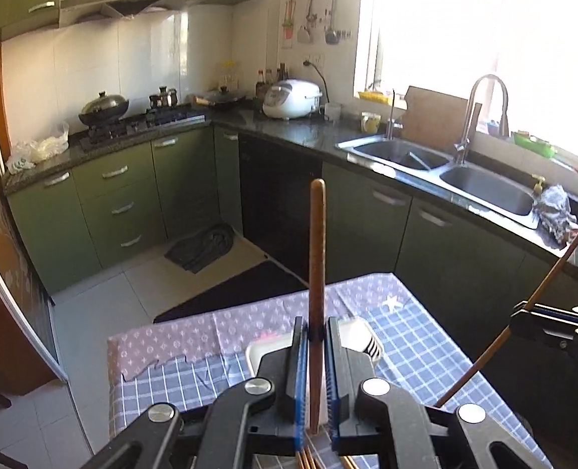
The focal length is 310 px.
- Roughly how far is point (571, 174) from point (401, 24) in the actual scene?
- 1.12 m.
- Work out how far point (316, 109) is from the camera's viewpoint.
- 1.68 m.
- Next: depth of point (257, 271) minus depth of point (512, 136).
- 0.73 m.
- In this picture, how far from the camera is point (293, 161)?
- 1.31 m.
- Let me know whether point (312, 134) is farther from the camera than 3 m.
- No.
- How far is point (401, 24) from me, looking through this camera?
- 1.28 m.
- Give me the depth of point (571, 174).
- 0.86 m.
